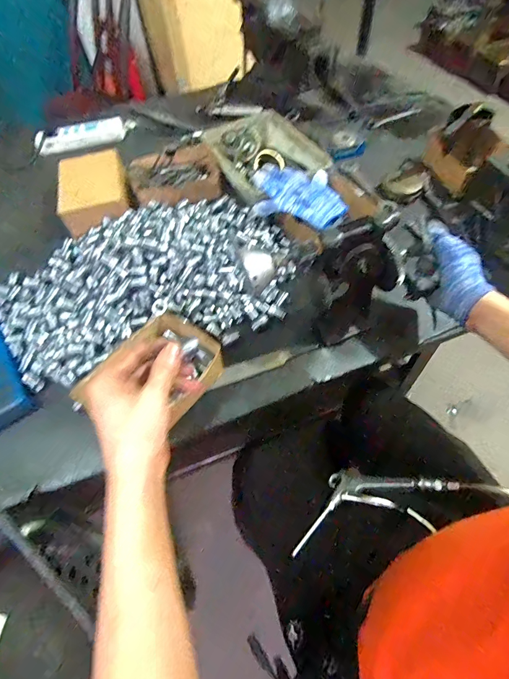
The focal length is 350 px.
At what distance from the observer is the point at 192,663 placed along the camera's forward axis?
0.248 m

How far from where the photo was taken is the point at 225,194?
69.5 cm

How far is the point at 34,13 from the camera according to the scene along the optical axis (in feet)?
5.714

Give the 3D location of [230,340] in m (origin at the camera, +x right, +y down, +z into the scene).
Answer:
(-0.035, 0.001, 0.515)

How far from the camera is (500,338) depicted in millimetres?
426

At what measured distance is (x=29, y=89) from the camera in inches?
74.05

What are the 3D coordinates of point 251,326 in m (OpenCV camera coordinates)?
(-0.005, -0.020, 0.531)

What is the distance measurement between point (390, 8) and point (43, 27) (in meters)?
1.749

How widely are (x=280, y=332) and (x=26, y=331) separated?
1.280ft

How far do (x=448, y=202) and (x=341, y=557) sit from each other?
0.657m

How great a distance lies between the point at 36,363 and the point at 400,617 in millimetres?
536

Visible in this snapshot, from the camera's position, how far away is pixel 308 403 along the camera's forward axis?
650mm

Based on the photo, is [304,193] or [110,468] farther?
[304,193]

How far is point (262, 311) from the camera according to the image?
1.751 ft

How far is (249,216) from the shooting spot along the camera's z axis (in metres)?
0.659

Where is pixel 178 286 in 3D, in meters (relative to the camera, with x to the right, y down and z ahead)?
(-0.116, -0.081, 0.535)

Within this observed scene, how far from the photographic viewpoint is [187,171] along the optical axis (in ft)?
2.460

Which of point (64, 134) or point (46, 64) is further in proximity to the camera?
point (46, 64)

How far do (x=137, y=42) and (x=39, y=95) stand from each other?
0.610m

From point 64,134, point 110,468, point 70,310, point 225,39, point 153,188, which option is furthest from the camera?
point 225,39

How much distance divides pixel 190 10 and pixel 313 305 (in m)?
2.094

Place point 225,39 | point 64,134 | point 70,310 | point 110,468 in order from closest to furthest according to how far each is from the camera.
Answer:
point 110,468 < point 70,310 < point 64,134 < point 225,39

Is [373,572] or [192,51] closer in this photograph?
[373,572]
